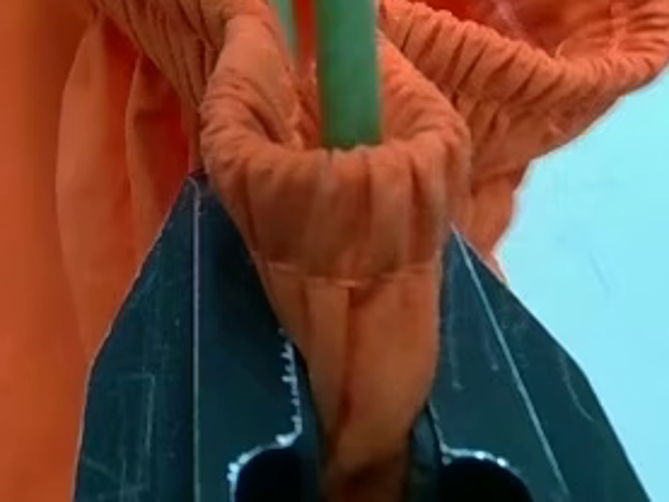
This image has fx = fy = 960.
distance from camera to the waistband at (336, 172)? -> 0.061 metres
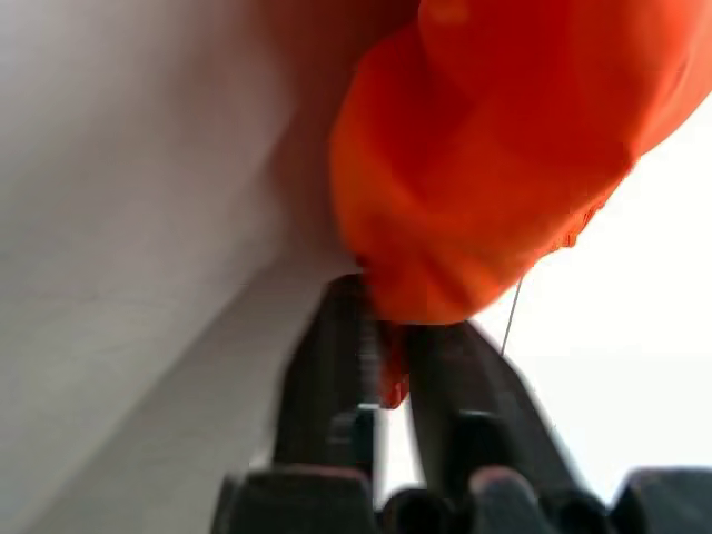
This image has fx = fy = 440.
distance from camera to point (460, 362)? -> 0.063 metres
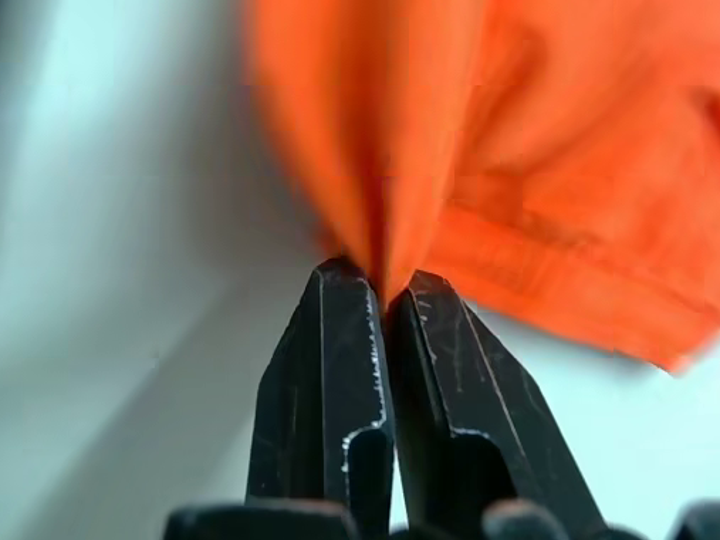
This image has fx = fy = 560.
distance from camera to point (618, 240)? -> 0.139 metres
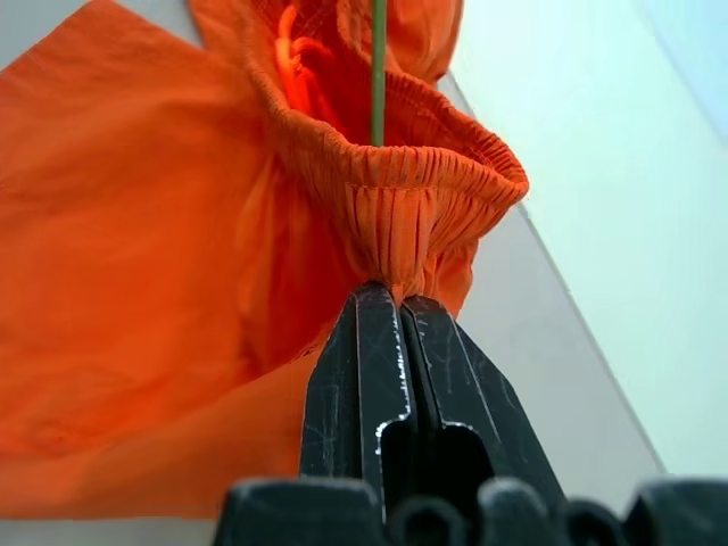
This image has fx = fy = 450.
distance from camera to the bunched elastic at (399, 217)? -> 0.091 metres
